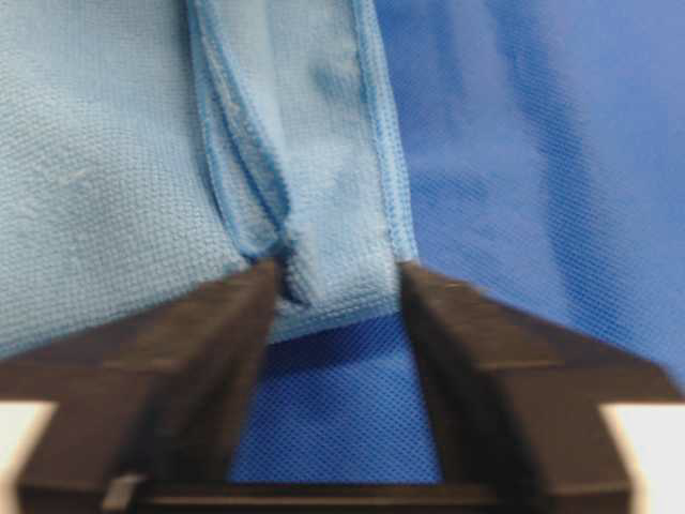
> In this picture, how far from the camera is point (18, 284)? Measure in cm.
16.8 cm.
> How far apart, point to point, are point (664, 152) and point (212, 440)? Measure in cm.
15.2 cm.
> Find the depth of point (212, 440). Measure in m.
0.124 m.
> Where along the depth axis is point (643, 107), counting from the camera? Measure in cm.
20.1 cm.
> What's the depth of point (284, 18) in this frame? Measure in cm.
20.2 cm.
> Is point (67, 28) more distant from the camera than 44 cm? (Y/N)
N.
